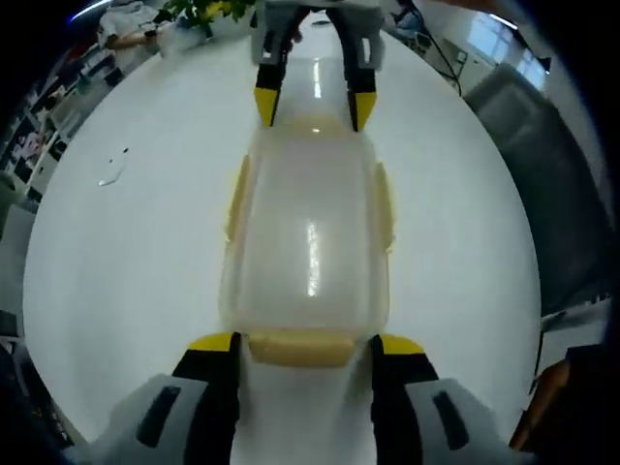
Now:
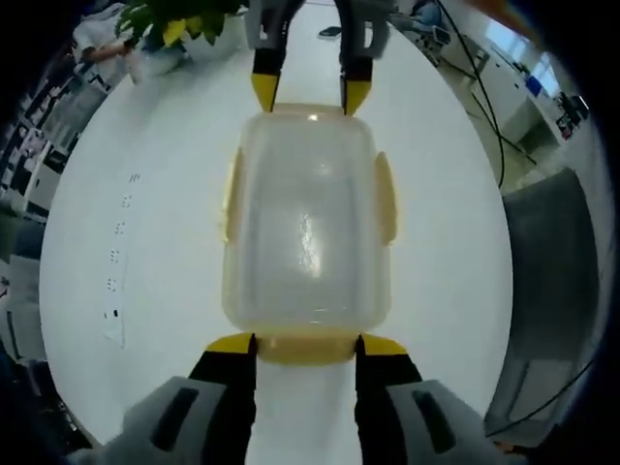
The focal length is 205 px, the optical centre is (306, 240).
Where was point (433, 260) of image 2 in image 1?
[407, 96]
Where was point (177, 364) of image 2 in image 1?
[177, 159]
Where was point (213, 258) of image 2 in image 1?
[242, 89]
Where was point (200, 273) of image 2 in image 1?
[228, 97]
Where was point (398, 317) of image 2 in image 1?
[390, 112]
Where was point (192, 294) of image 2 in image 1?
[218, 107]
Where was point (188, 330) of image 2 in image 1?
[204, 127]
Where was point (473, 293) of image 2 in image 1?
[452, 122]
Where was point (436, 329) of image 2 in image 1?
[430, 129]
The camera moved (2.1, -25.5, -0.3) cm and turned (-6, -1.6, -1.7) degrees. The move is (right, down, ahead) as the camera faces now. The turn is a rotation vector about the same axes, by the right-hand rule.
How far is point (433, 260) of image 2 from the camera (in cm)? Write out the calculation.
Match in image 1: (407, 96)
Lens distortion: too large to triangulate
Estimated depth ≈ 19.7 cm
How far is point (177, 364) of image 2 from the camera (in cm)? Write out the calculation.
Match in image 1: (177, 159)
Lens distortion: too large to triangulate
Estimated depth ≈ 17.2 cm
